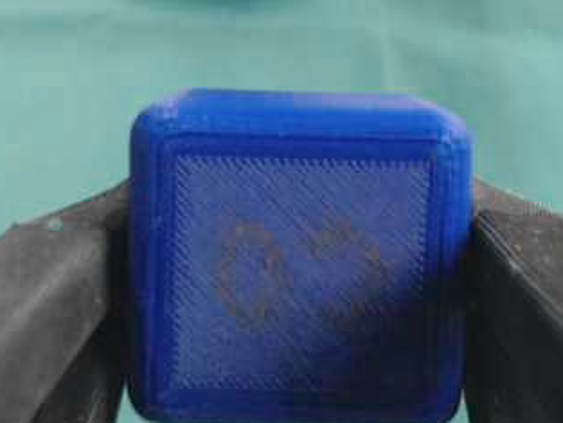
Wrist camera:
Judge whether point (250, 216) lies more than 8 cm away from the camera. yep
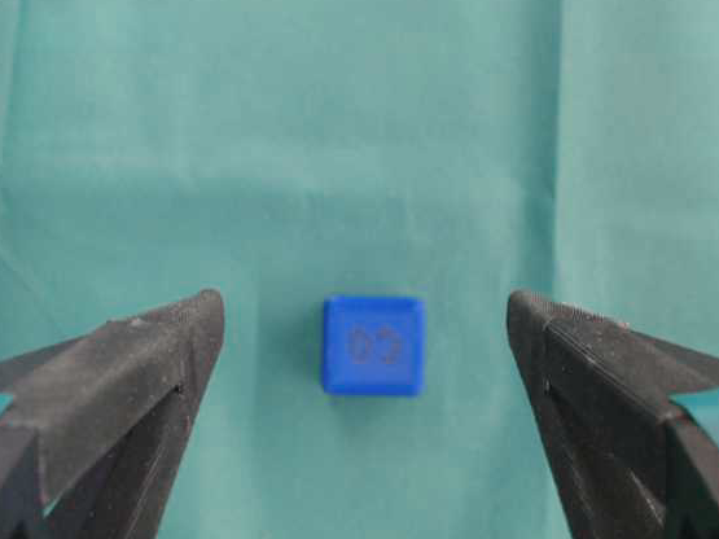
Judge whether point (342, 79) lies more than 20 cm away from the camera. yep
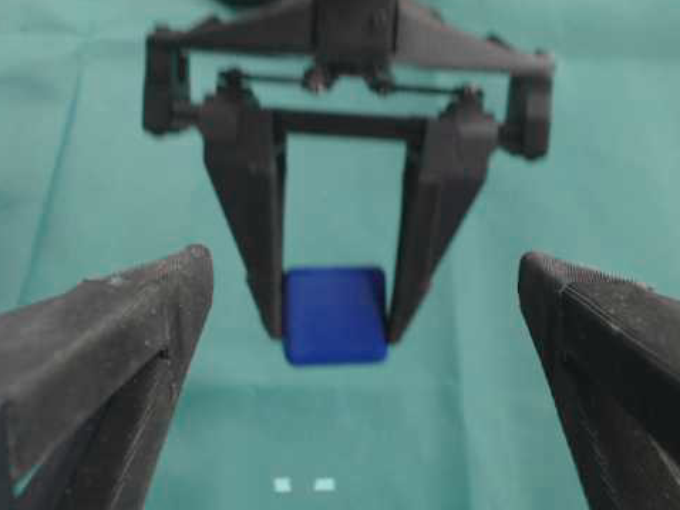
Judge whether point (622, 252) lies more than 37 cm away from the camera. yep
